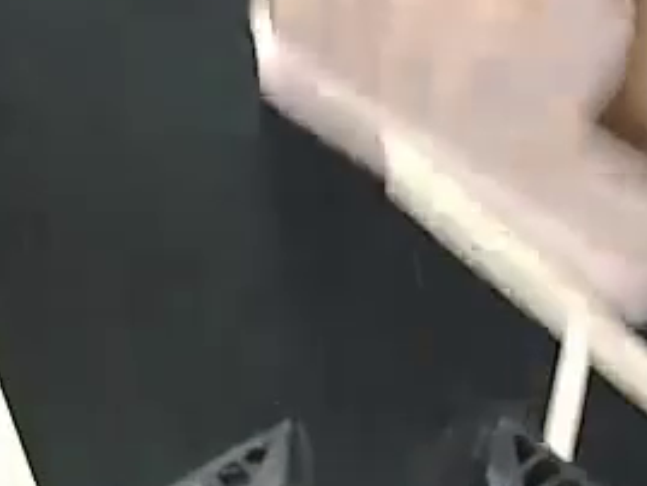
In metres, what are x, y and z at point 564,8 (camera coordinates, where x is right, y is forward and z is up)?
(0.053, 0.238, 0.051)

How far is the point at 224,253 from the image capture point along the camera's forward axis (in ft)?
0.970

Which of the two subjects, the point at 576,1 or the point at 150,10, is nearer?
the point at 576,1

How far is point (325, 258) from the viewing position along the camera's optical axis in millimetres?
298

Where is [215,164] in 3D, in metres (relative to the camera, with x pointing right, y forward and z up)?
(-0.030, 0.303, 0.022)

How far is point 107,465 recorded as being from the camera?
0.275 meters

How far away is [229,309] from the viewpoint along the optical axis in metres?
0.291

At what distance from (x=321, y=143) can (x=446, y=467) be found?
97 mm

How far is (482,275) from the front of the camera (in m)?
0.299

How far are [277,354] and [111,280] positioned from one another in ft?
0.157

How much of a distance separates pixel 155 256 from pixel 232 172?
0.032 m

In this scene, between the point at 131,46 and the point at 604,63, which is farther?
the point at 131,46

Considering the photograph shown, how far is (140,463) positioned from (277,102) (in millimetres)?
107

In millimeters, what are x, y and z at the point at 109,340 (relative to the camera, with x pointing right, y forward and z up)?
(-55, 286, -25)

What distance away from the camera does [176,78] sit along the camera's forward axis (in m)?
0.310

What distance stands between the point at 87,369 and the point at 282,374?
5.0 cm

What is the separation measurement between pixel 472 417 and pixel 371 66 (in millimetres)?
98

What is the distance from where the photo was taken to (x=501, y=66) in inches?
10.46

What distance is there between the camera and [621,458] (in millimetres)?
285

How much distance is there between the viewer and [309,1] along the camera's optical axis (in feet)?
0.948

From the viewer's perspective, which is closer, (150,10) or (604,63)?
(604,63)
